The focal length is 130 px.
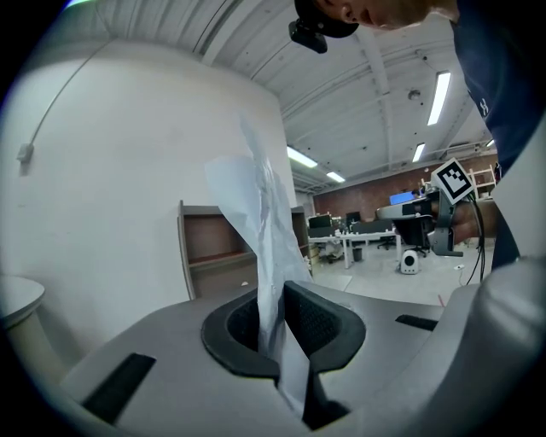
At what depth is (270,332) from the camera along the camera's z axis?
3.17 inches

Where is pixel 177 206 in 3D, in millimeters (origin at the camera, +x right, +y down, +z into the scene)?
(-485, -53, 547)

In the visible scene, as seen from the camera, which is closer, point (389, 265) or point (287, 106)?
point (287, 106)

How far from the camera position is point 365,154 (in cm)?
309.2

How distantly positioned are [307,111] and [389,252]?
3964 millimetres

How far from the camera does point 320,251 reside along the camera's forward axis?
145.38 inches

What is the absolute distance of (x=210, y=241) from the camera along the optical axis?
64.0 cm

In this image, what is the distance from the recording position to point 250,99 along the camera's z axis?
100.3cm

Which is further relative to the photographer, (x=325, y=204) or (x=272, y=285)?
(x=325, y=204)

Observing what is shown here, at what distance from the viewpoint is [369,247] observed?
370.0 centimetres

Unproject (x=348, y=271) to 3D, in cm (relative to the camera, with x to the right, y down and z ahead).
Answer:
(155.2, 116.0, 242.7)

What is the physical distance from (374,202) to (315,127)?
4.04 meters

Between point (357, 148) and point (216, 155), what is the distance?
350.6 cm

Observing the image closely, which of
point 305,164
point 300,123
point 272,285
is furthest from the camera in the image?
point 305,164

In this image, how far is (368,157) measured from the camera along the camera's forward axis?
3219 millimetres

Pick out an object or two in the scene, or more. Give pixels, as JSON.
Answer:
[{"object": "sheet", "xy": [265, 223]}]

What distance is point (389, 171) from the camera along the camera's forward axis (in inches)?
154.45

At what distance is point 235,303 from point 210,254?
657 millimetres
